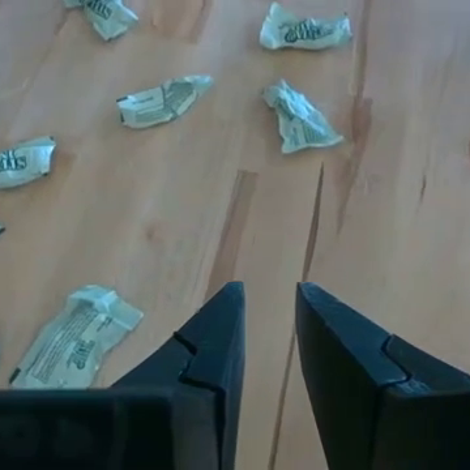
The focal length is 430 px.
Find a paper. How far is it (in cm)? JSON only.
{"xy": [60, 364], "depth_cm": 18.9}
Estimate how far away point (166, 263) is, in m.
0.209
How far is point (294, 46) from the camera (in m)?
0.261
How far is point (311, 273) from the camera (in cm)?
20.9
